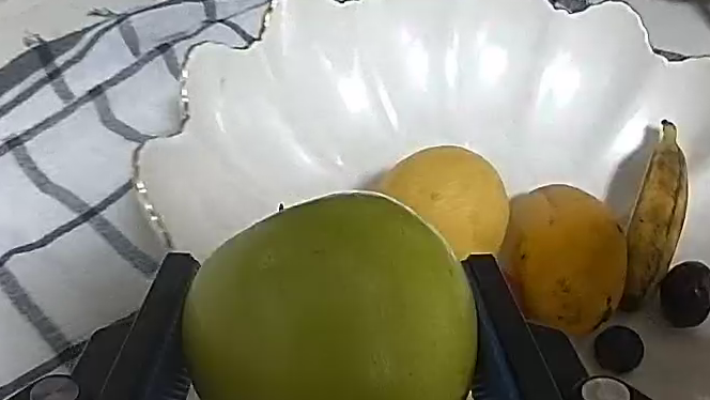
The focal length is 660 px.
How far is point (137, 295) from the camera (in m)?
0.26
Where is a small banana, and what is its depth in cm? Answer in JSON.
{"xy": [656, 198], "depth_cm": 26.7}
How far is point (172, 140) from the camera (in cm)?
24.6
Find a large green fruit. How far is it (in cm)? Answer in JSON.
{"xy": [330, 338], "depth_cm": 8.3}
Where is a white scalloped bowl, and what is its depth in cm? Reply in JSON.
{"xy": [444, 70], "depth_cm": 34.0}
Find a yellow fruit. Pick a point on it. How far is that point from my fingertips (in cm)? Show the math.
Where the fingertips would meet: at (326, 273), depth ≈ 13.1 cm
Yellow fruit: at (447, 195), depth ≈ 23.4 cm
Forward = object depth - fingertip depth = 23.4 - 13.1 = 10.3 cm
Right of the fingertips ≈ 4.4 cm
Down from the fingertips ≈ -0.1 cm
Distance = sqrt(forward^2 + right^2 + down^2) = sqrt(10.3^2 + 4.4^2 + (-0.1)^2) = 11.2 cm
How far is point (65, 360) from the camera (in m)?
0.24
